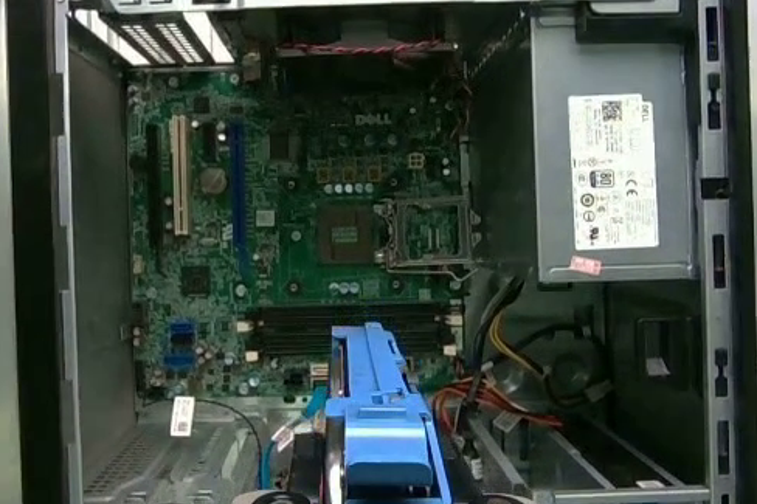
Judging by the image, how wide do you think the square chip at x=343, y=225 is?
about 4.0 cm
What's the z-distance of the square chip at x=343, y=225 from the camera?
about 44.9 cm
